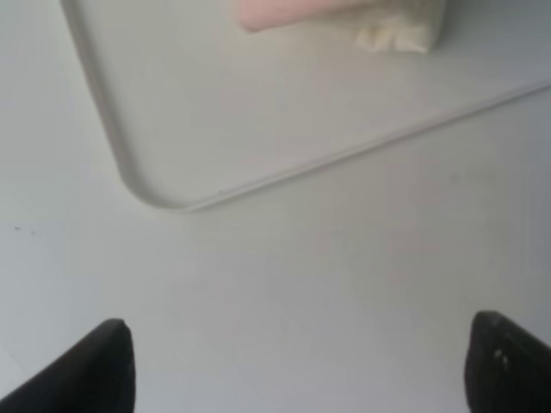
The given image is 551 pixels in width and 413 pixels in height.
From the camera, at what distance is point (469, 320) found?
32.0cm

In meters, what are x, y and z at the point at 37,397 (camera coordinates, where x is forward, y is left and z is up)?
(0.075, 0.034, -0.028)

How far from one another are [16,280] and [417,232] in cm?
23.9

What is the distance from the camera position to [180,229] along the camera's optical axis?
31.5cm

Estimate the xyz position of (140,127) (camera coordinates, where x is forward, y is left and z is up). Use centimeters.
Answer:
(32.5, 8.3, 4.7)

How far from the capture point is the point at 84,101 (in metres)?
0.326

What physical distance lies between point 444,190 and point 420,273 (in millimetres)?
56

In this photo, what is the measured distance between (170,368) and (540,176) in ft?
0.856

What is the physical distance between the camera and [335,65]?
34.7 centimetres

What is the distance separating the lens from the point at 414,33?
323mm

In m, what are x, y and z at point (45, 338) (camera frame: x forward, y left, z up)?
(0.294, 0.128, -0.075)

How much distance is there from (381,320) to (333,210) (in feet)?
0.237

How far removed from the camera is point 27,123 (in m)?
0.319

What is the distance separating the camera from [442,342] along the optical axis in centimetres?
31.6

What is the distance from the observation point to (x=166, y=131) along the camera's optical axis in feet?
1.069

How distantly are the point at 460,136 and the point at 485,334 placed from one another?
10.62 inches

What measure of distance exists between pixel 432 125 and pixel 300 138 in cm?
8.9

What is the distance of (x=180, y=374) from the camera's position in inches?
11.70
